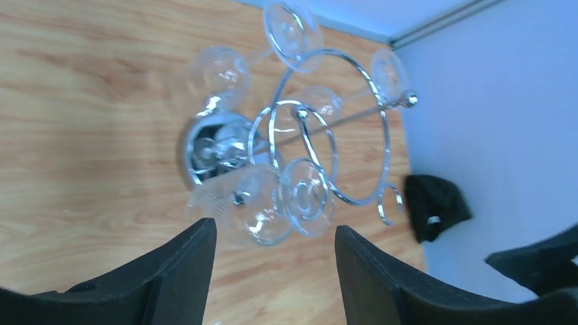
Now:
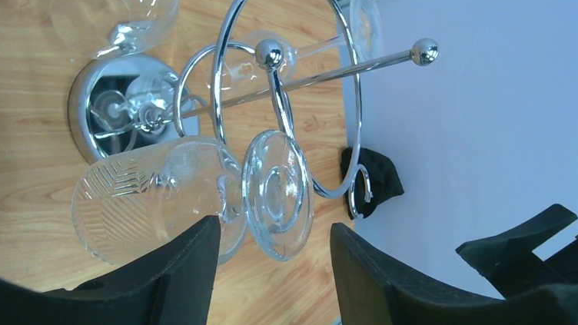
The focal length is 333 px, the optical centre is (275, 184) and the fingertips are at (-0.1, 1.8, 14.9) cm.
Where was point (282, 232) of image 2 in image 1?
[307, 220]
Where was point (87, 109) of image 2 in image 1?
[189, 152]
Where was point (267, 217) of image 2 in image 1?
[297, 211]
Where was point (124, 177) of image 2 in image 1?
[213, 196]
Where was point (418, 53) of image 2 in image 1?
[404, 100]
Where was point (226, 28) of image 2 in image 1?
[276, 91]
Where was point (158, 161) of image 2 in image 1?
[235, 183]
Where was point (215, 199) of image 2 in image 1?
[271, 204]
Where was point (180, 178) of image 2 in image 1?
[250, 193]
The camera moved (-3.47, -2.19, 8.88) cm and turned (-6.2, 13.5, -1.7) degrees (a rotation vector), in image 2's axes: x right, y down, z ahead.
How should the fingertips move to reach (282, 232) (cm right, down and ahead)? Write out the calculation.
Same point in image 1: (307, 220)
Lens distortion: small
Corrected for the turn = (307, 220) rotated by (6.2, -13.5, 1.7) degrees = (228, 184)
Shift in x = 228 − 282 = -54 px
Pixels from centre = 228 − 275 = -47 px
Depth = (focal length × move right − pixels from centre × move ahead) / shift = (333 × (-3.47) − (-47) × 8.88) / (-54) = (-1155.51 − (-417.36)) / (-54) = -738.15 / (-54) = 13.7 cm
Right of the camera = (x − centre x) × depth / focal length = (282 − 275) × 13.7 / 333 = 0.3 cm
Down from the camera = (y − centre y) × depth / focal length = (232 − 184) × 13.7 / 333 = 2.0 cm
From the fingertips = (right, down, depth) − fingertips = (0.3, 2.0, 13.7) − (-0.1, 1.8, 14.9) = (0.4, 0.2, -1.2) cm
Between the fingers? yes
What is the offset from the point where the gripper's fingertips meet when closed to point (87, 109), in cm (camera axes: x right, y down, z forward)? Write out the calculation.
Same point in image 1: (189, 152)
Lens distortion: small, but the parallax is too slight for a reliable depth
Estimated depth ≈ 30.9 cm
Right of the camera ≈ -17.6 cm
Down from the camera ≈ -7.0 cm
From the fingertips = (right, down, depth) − fingertips = (-17.6, -7.0, 30.9) − (-0.1, 1.8, 14.9) = (-17.5, -8.8, 16.0) cm
Between the fingers? no
